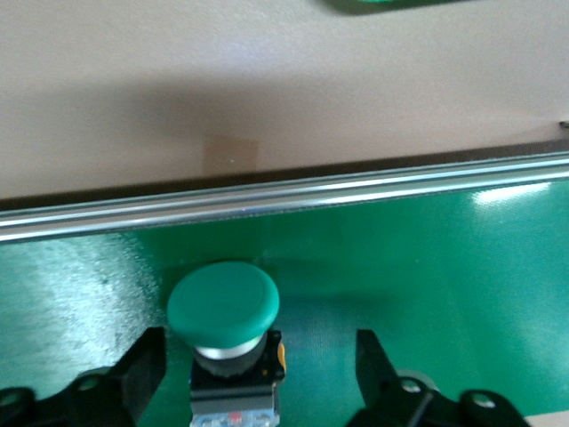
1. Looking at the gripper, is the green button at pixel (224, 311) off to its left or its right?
Left
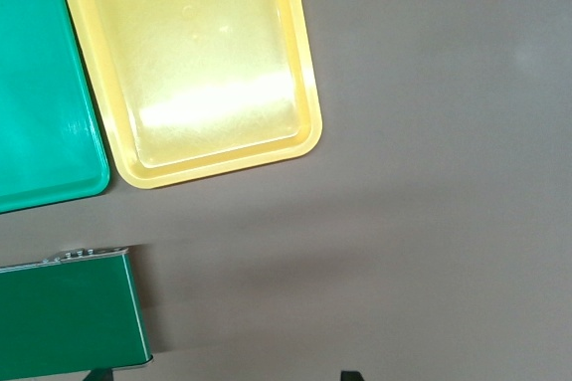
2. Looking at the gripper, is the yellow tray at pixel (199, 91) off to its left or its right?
Left
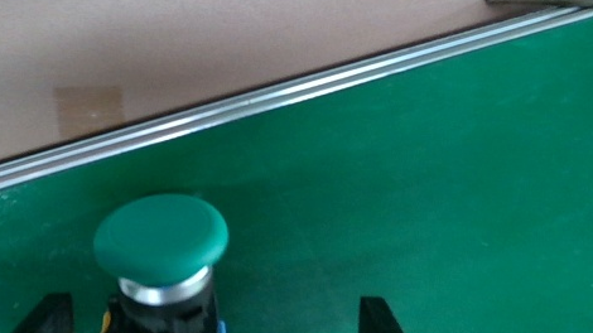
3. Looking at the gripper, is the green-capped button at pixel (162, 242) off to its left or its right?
Left
